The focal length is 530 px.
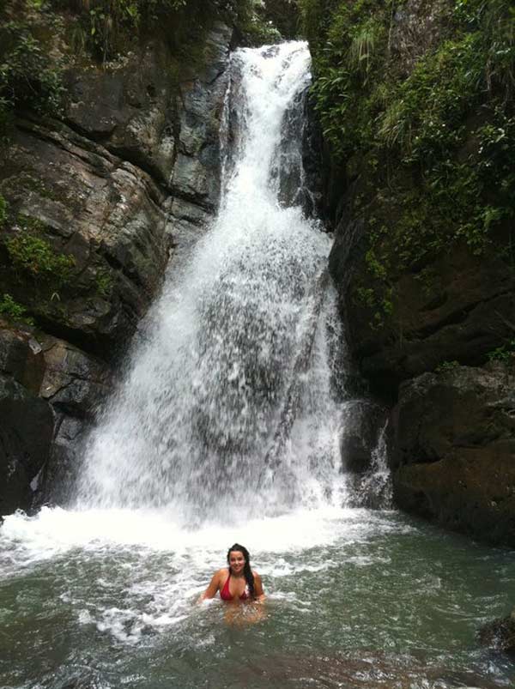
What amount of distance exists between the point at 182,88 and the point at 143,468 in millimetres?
10976

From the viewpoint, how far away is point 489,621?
5184 millimetres

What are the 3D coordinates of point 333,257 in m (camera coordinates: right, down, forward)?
(1.75, -2.00, 12.26)

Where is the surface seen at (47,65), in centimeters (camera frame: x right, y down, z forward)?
(-485, -645, 1227)

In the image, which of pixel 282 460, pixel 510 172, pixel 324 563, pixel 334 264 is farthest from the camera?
pixel 334 264

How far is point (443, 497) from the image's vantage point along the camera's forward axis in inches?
328

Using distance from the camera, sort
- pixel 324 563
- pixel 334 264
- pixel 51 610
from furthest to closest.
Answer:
1. pixel 334 264
2. pixel 324 563
3. pixel 51 610

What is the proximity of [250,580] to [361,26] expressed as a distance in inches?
479

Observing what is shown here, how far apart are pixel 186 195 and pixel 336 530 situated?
9514 millimetres

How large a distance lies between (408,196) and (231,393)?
513 centimetres

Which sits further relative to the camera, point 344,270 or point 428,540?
point 344,270

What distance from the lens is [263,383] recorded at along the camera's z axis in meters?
10.8

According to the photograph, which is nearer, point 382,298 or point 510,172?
point 510,172

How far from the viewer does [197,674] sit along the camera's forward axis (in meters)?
4.25

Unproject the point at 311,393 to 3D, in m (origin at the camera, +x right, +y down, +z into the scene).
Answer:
(1.11, 1.01, 11.00)

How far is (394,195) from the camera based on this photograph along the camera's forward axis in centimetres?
1032

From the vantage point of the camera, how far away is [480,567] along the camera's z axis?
6738 mm

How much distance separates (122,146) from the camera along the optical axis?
41.9 feet

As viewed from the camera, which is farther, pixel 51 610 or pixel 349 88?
pixel 349 88

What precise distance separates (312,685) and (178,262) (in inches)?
412

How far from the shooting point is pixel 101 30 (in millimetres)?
13352

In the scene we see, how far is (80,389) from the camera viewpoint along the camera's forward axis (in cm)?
1014

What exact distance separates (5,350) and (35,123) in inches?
220
